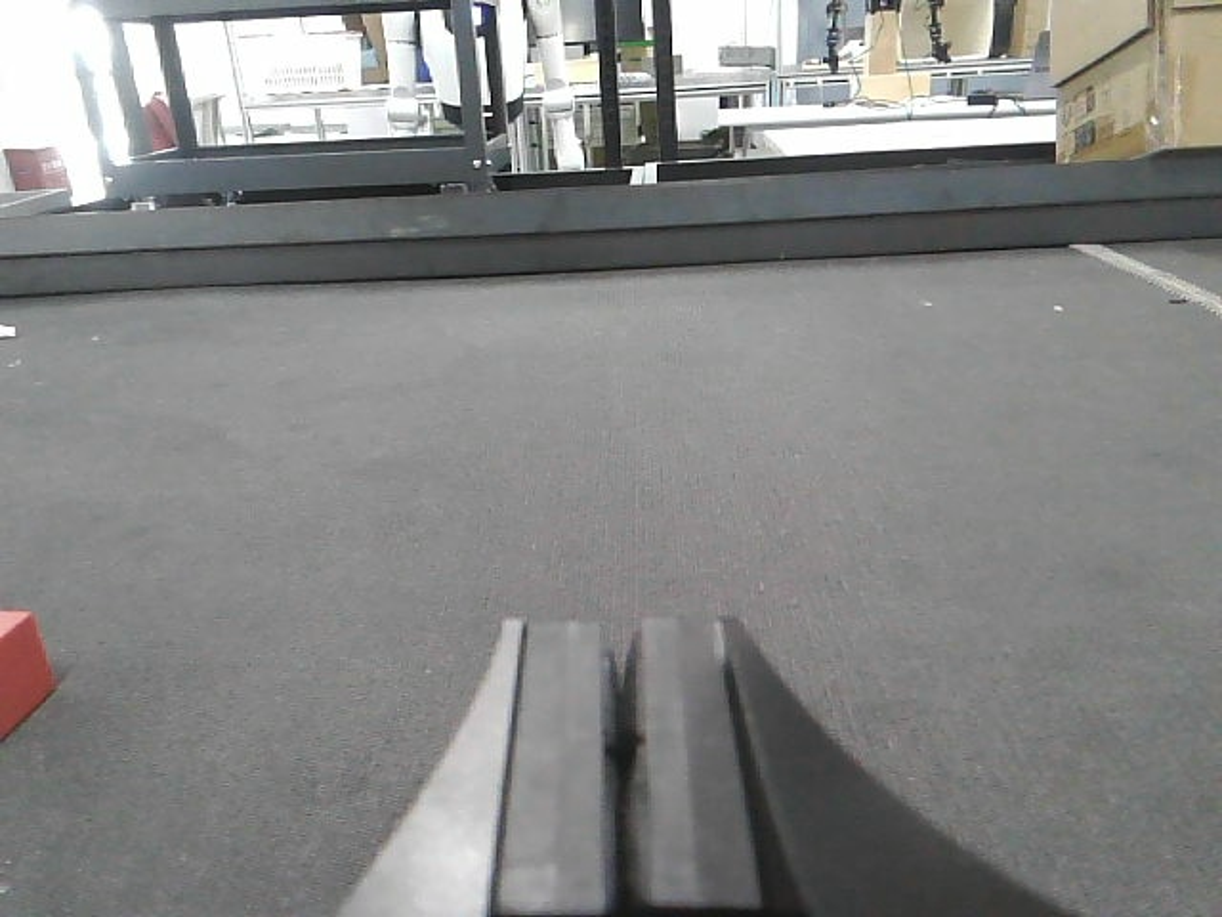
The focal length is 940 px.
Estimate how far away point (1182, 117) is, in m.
0.820
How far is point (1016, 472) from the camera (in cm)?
47.7
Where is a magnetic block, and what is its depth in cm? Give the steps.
Location: (21, 669)
Edge pixels: (28, 612), (28, 717)
Size in pixels = 717 - 612 = 105 px
Physical size ≈ 3.8 cm
Distance = focal length × physical size / size in pixels = 940 × 3.8 / 105 = 34.0 cm
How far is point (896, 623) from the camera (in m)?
0.365
